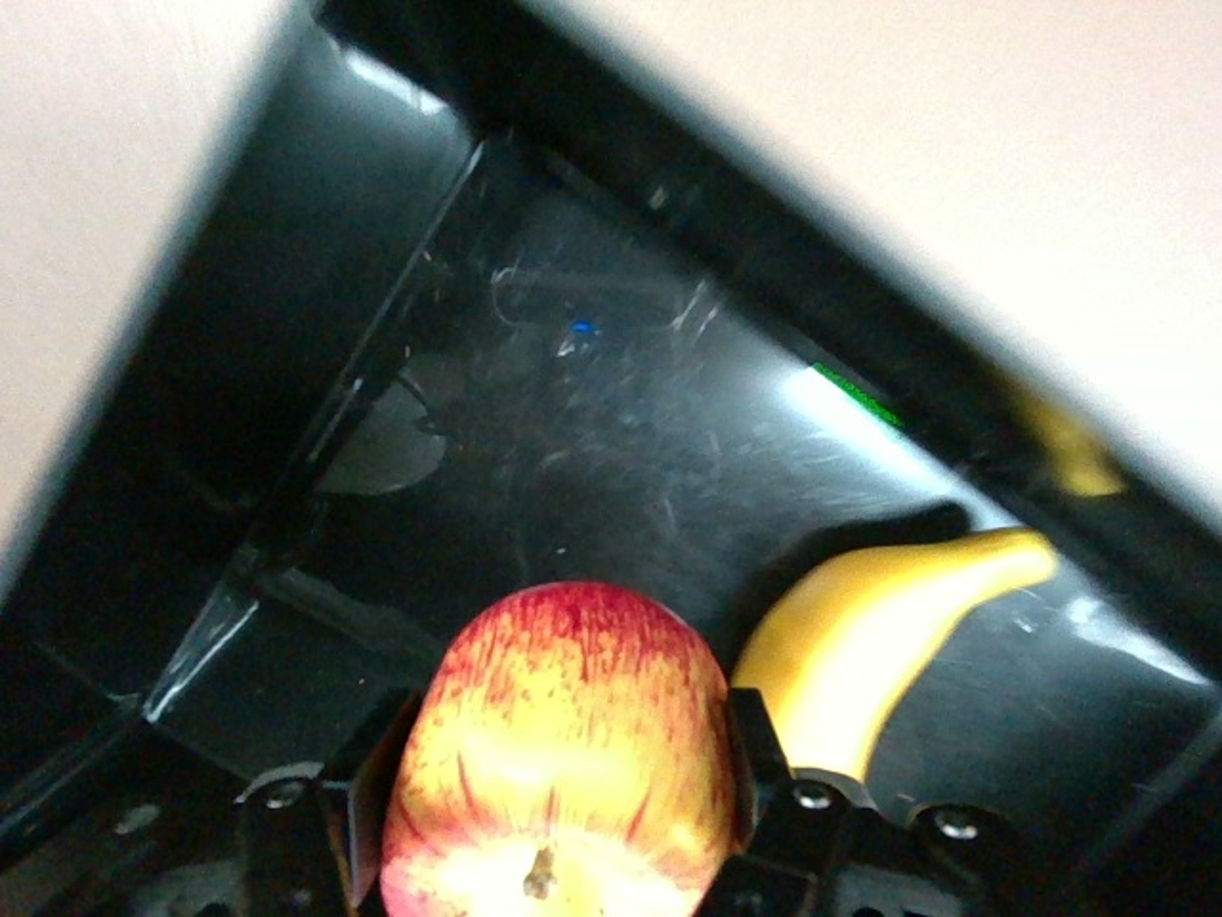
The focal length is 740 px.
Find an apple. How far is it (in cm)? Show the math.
Position in the image: (566, 778)
Opposite edges: (405, 749), (728, 749)
Span in pixels = 728 − 405 = 323 px
Physical span ≈ 5.8 cm
Distance = focal length × physical span / span in pixels = 740 × 5.8 / 323 = 13.3 cm
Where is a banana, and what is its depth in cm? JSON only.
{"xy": [837, 650], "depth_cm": 20.2}
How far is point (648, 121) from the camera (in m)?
0.13
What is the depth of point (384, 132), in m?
0.15
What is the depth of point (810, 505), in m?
0.23
